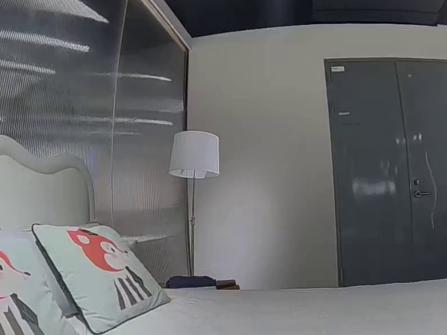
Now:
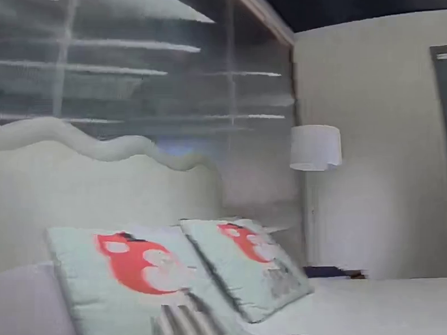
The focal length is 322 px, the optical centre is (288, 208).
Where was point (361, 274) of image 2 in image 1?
[235, 284]
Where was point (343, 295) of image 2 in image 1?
[199, 306]
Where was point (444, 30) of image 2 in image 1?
[341, 43]
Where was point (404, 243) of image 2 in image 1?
[288, 253]
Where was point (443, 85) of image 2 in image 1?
[334, 97]
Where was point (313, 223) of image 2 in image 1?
[196, 232]
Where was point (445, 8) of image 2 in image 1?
[346, 22]
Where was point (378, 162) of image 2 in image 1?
[264, 171]
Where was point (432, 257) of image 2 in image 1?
[311, 267]
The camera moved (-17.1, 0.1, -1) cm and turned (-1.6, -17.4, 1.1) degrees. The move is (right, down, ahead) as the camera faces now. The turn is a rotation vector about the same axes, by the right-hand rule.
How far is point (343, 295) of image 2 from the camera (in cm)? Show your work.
In image 1: (199, 306)
Lens distortion: too large to triangulate
Depth by eye ~ 114.3 cm
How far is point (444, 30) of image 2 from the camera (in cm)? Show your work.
In image 1: (341, 43)
Lens distortion: too large to triangulate
Depth by eye ~ 259.0 cm
